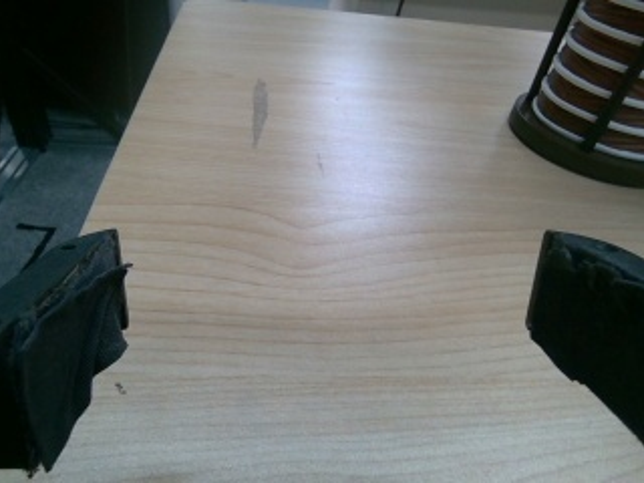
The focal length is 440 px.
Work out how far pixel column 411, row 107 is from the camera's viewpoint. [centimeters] It's roughly 31.0 centimetres from the lens.
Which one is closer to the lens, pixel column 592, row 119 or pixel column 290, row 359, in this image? Pixel column 290, row 359, it seems.
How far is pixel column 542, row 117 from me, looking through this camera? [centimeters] That's 28.3 centimetres.
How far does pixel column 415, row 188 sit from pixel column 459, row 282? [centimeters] Best guess: 6.7 centimetres.
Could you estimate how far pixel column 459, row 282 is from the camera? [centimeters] Approximately 18.7 centimetres.
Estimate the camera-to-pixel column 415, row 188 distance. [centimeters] Roughly 23.6 centimetres.
